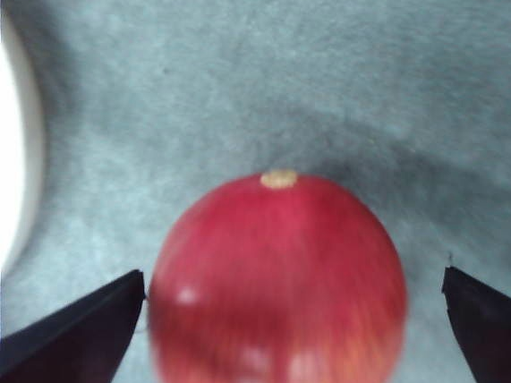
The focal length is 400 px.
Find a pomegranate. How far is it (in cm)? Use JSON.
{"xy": [277, 291], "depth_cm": 9.3}
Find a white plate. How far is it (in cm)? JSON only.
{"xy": [22, 152], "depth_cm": 17.3}
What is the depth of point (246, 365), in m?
0.087
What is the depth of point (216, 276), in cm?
9.5
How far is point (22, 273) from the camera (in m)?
0.216
